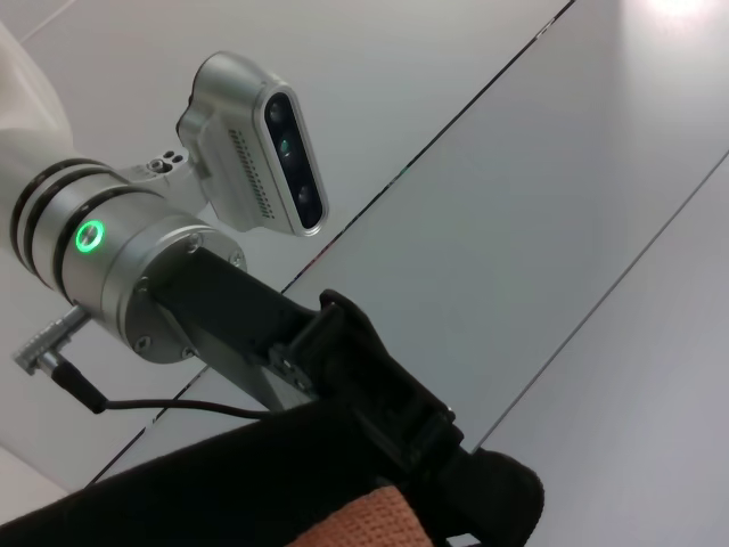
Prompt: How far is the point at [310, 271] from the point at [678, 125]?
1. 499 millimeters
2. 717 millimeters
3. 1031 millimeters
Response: 1

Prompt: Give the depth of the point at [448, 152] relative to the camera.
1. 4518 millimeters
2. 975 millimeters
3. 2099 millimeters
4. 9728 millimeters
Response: 2

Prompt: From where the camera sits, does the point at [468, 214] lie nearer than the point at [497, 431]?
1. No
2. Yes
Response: 1

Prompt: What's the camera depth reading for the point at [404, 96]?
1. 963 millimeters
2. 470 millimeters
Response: 1

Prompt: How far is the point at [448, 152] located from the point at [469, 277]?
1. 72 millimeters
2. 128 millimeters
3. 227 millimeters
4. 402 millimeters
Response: 3

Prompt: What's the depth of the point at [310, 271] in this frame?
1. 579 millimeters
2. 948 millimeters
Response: 2

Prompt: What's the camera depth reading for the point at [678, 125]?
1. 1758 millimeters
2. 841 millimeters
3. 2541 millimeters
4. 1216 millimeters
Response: 2

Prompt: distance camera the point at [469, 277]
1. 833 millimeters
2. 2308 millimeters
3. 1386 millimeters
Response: 1

